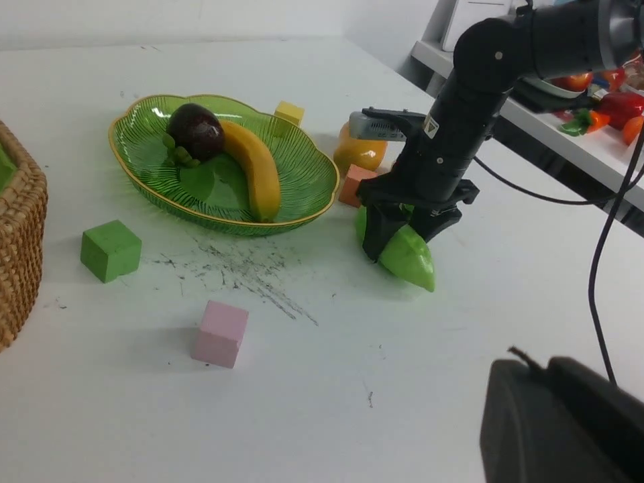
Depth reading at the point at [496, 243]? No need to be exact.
80 cm
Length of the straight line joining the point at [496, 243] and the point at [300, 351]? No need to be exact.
37 cm
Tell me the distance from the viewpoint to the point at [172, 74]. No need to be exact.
88 cm
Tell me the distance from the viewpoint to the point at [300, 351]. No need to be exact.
54 cm
